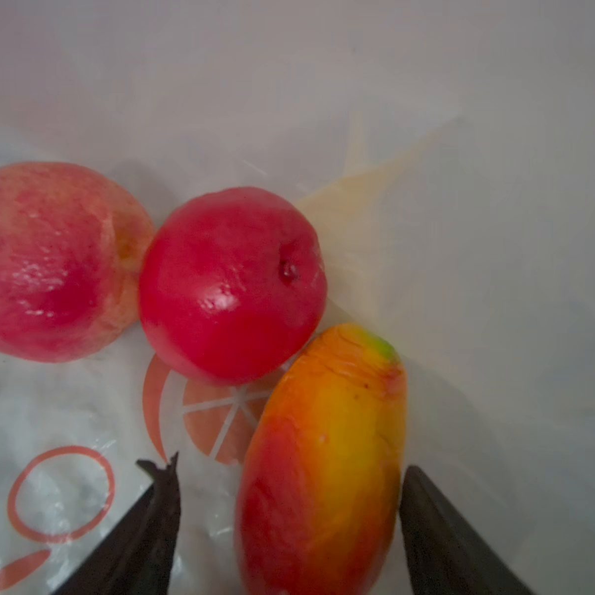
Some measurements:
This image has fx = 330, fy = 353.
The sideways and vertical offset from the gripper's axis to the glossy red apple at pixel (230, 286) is 2 centimeters left and 5 centimeters up.
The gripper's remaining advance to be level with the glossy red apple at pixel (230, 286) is 2 centimeters.
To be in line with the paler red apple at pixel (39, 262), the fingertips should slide 7 centimeters left.
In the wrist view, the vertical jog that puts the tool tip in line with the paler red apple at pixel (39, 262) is 5 centimeters up.
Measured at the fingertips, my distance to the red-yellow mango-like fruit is 2 centimeters.
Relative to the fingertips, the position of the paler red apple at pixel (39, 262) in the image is higher.
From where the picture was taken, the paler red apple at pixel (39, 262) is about 9 centimeters away.
